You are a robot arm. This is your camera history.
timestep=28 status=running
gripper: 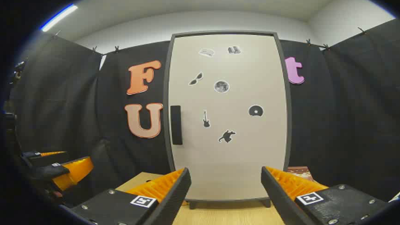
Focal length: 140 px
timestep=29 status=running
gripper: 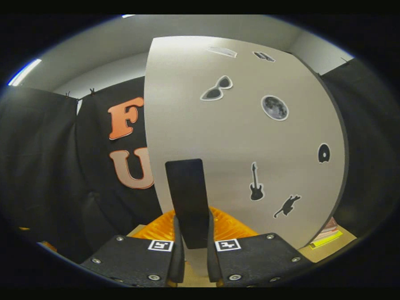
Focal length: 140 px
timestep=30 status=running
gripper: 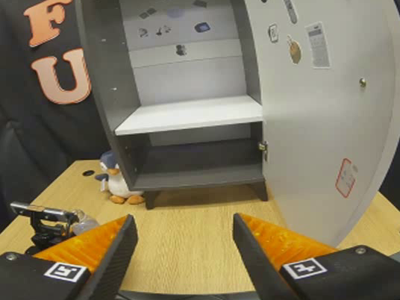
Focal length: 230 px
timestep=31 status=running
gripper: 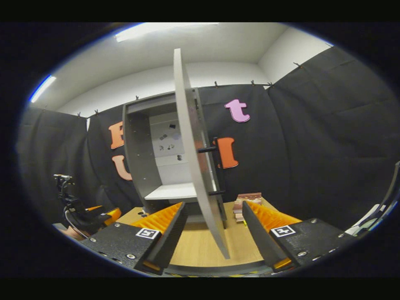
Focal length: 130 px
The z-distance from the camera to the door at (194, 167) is 0.176 metres.
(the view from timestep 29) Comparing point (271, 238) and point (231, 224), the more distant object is point (231, 224).
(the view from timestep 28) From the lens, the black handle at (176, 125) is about 0.403 metres away.
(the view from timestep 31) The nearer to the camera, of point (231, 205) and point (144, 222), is point (144, 222).
